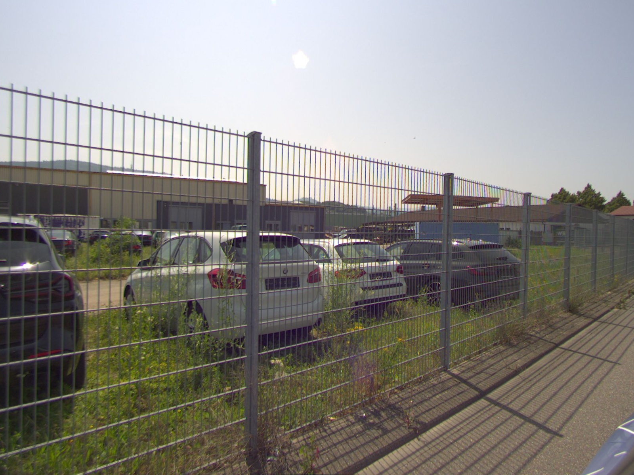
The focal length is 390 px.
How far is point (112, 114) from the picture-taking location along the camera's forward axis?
200 cm

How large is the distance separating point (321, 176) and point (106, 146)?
4.89ft

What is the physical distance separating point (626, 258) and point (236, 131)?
14365 millimetres

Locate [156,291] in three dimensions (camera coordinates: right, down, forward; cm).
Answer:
(-202, 66, 496)

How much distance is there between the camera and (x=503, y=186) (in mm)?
5214

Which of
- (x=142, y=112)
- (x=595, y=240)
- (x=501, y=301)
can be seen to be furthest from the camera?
(x=595, y=240)

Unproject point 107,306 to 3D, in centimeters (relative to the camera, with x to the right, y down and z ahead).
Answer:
(-442, 140, 830)

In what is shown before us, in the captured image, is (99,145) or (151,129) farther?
(151,129)

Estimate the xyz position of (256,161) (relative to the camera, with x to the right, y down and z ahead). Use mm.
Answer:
(-397, -482, 2570)

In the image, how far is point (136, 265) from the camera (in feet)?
6.93

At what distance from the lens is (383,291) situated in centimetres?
659

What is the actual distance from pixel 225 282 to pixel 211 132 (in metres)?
2.27

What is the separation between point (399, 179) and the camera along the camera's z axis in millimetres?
3713

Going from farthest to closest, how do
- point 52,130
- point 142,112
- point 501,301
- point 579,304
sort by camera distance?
1. point 579,304
2. point 501,301
3. point 142,112
4. point 52,130

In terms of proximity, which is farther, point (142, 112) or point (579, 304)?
point (579, 304)

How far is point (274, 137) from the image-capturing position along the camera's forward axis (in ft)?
8.88

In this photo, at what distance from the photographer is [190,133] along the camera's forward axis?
88.2 inches

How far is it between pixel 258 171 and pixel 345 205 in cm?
87

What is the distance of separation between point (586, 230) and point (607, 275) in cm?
265

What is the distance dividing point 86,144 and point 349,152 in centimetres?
186

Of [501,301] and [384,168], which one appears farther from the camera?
[501,301]

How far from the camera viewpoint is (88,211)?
1.91 m

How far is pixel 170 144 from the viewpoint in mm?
2208
